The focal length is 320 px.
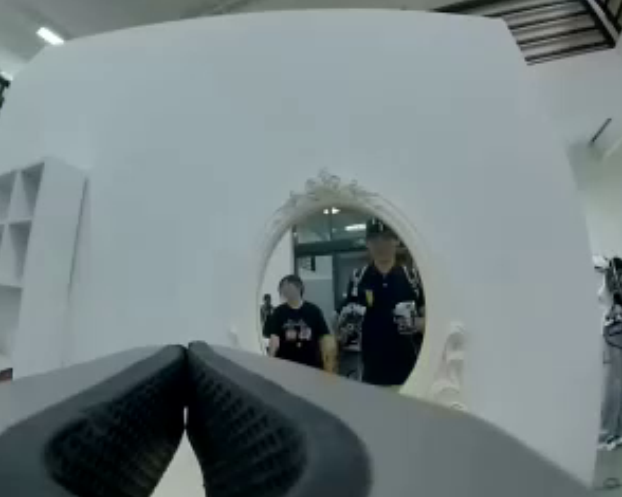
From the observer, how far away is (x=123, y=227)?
123.2 centimetres

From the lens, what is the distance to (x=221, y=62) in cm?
122.3

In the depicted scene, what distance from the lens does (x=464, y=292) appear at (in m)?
0.885

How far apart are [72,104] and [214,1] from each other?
12.685 feet

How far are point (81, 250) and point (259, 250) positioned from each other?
0.970 m

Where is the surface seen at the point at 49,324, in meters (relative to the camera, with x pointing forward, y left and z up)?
(1.163, 1.160, -0.421)

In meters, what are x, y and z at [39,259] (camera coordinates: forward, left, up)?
(1.110, 1.199, -0.103)

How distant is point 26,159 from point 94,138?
2.804 feet

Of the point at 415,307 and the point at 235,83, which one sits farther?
the point at 235,83

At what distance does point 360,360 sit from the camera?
0.942m

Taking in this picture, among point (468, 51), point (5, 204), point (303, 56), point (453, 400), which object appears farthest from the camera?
point (5, 204)

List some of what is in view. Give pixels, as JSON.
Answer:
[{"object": "mirror", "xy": [356, 286]}]

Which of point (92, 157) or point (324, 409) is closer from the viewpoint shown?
point (324, 409)

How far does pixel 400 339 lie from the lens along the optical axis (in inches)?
36.07

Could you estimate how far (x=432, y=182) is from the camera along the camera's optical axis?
37.19 inches

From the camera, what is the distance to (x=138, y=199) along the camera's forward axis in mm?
1228

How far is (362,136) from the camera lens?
1.015 metres

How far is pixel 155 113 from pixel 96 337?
1090 mm
